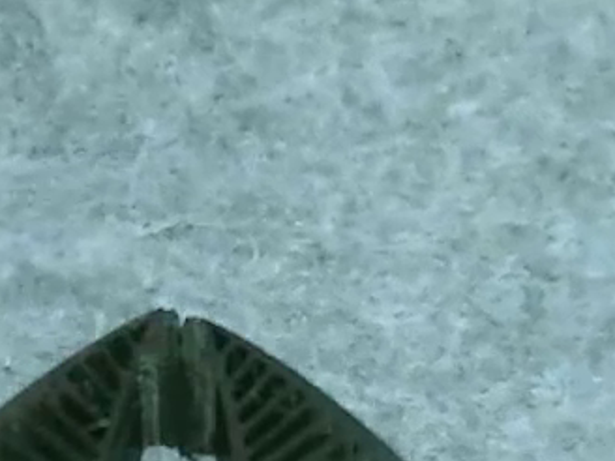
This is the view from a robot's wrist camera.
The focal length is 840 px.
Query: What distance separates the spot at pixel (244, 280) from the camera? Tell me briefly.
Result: 5.6 inches.
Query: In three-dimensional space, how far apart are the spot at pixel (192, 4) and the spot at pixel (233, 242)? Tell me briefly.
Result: Roughly 1.6 inches in a straight line.
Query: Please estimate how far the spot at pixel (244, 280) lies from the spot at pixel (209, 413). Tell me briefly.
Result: Roughly 1.4 inches in a straight line.
